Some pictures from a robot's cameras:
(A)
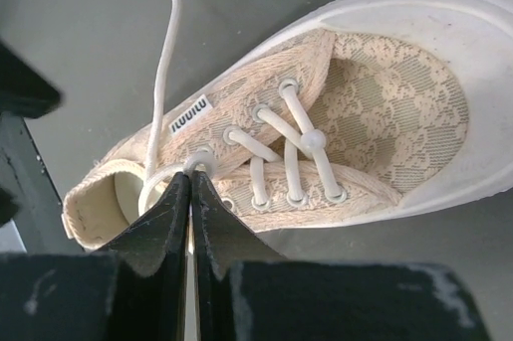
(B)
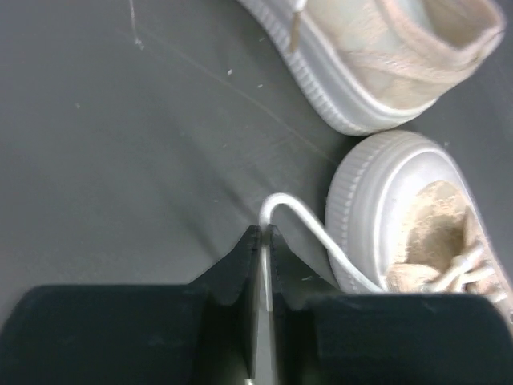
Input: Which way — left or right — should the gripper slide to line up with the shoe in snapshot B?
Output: right
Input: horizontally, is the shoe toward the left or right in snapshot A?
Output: right
